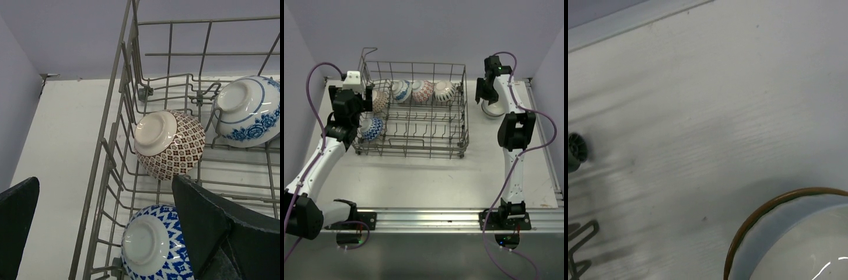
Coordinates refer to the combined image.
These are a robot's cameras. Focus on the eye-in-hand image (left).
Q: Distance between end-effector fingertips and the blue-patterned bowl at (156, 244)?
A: 150 millimetres, roughly.
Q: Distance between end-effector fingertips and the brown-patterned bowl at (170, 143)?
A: 180 millimetres, roughly.
